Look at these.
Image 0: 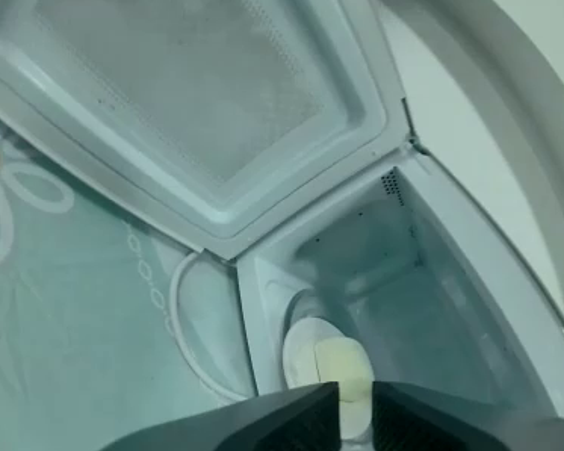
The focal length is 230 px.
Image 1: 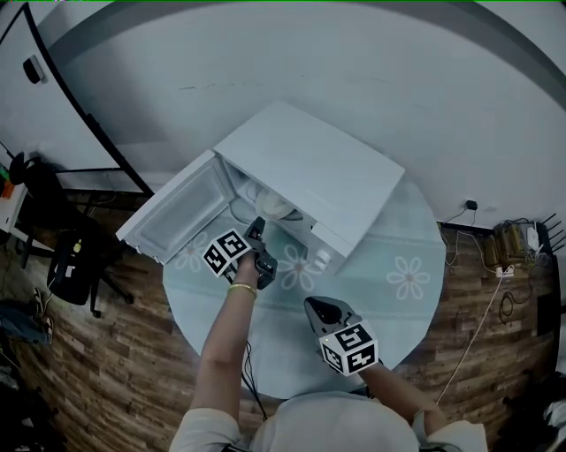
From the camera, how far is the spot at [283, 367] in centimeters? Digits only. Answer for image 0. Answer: 16.9
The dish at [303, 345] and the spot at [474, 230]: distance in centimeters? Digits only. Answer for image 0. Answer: 18.0
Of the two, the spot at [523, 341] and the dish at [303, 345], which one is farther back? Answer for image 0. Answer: dish at [303, 345]
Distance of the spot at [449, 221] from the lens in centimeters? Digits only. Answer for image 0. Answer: 14.5
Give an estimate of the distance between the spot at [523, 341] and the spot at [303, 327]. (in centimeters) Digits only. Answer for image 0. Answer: 18.7
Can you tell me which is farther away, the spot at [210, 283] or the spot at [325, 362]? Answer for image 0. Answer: spot at [210, 283]
